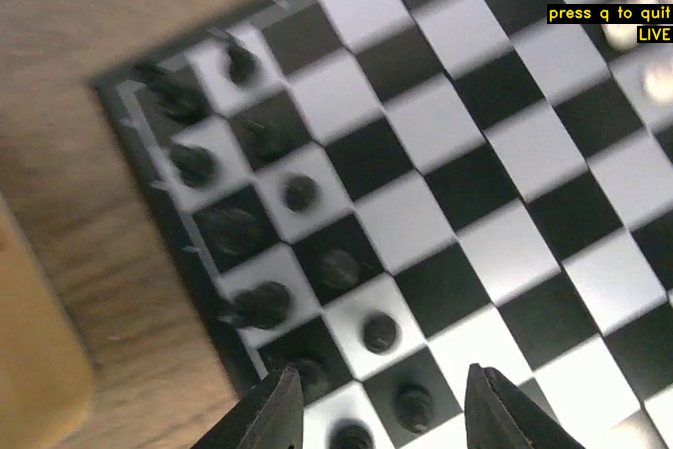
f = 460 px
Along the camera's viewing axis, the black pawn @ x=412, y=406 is 182 mm out.
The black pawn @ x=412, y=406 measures 15 mm across.
